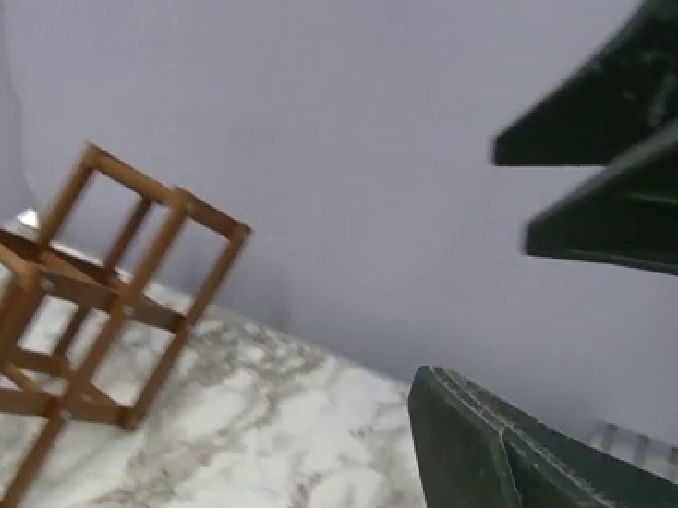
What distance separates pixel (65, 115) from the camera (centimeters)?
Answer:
94.7 centimeters
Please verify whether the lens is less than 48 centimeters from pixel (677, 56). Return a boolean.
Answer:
true
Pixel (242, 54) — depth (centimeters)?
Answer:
80.3 centimeters
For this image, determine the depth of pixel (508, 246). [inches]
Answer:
31.0 inches
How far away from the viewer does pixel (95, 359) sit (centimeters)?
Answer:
66.0 centimeters
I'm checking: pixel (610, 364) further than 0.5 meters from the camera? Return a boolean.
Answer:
true
